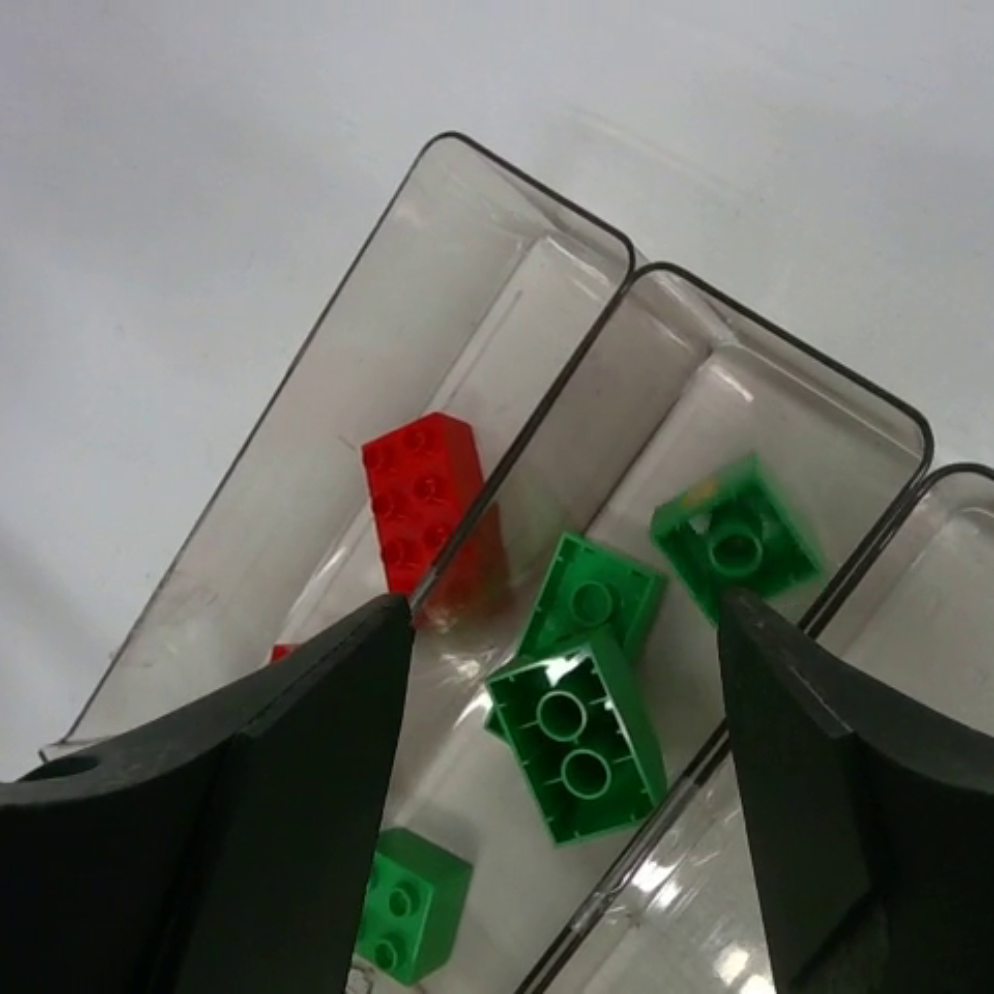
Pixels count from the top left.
Query: In the camera's frame, what displacement brings the dark green plastic brick @ (580, 736) to where the square green brick @ (595, 589) is? Give left/right, up/down and forward/back. Report lengths in cm.
Result: right: 0.4, up: 3.5, forward: 2.4
Query: Is the dark green plastic brick @ (580, 736) wider than 2 cm in width? True or false?
Result: true
